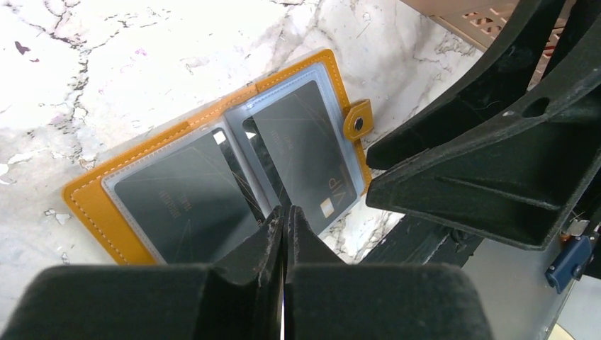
The scene depth at pixel (186, 100) is 15 centimeters.
The scene depth at pixel (154, 102) is 14 centimeters.
Depth-wise, of pixel (500, 51) and pixel (50, 251), the nearer is pixel (50, 251).
Pixel (205, 79) lies at a distance from pixel (50, 251) of about 10 centimeters.
Measured in 3D, the distance from pixel (500, 51) to pixel (186, 100) is 16 centimeters.
The range from the camera to pixel (283, 103) is 17 centimeters.
The picture puts pixel (205, 79) at a depth of 15 centimeters.
